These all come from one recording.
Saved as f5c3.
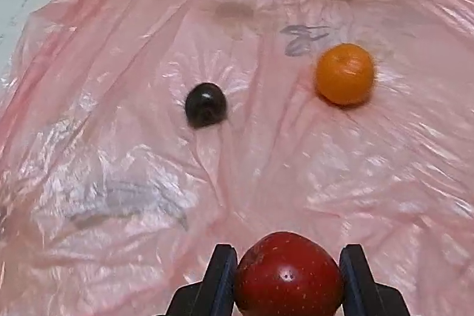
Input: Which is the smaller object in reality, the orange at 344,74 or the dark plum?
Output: the dark plum
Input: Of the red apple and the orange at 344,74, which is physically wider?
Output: the orange
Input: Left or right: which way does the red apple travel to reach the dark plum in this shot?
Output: left
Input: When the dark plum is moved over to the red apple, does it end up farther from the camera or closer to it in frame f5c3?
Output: closer
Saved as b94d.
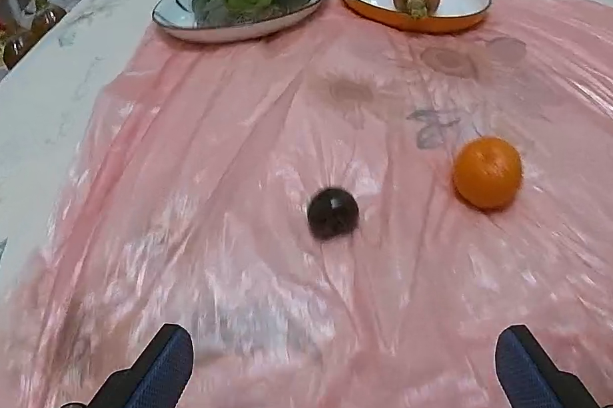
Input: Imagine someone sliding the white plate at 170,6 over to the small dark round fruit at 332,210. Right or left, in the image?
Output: right
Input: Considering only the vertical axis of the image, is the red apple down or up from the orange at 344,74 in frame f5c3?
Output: down
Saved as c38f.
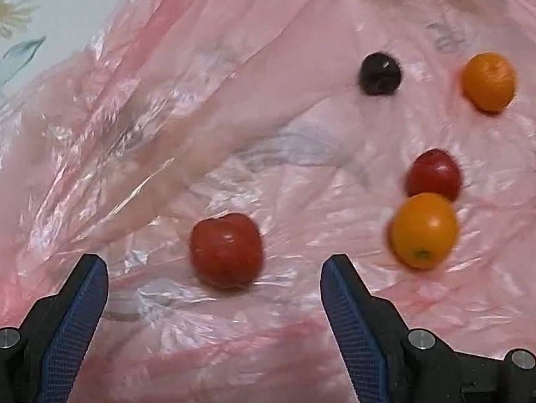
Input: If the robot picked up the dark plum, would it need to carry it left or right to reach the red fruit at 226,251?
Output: left
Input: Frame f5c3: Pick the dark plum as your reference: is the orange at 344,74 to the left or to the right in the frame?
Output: right
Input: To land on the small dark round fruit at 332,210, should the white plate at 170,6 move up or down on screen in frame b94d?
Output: down
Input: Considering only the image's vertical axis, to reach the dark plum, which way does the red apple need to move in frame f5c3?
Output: up
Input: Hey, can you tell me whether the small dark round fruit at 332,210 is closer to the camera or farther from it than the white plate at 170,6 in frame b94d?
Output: closer
